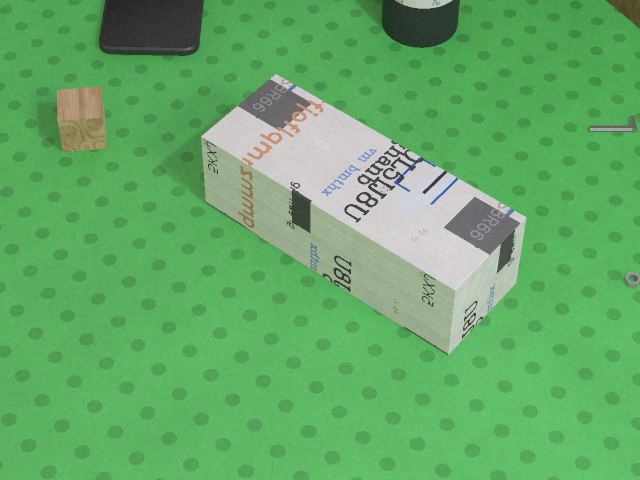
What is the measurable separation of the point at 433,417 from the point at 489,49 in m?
0.347

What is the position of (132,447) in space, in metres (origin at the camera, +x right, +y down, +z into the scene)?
(-0.117, 0.129, 0.994)

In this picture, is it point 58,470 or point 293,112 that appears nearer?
point 58,470

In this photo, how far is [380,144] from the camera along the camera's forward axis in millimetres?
1070

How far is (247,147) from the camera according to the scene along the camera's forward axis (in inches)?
42.01

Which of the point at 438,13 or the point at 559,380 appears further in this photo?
the point at 438,13

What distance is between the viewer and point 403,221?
3.363ft

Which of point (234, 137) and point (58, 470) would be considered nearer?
point (58, 470)

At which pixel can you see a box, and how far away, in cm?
(363, 211), 103.1 cm

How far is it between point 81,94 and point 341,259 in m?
0.242

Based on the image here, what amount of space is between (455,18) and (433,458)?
39.1cm

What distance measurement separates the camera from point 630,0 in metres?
1.243

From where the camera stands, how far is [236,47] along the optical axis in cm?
123.2

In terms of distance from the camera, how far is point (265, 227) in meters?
1.093

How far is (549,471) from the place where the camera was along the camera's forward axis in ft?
3.230

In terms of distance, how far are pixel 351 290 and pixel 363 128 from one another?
4.33 inches

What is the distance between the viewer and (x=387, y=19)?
1232 millimetres

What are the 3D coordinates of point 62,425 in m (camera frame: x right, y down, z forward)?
(-0.162, 0.117, 1.005)
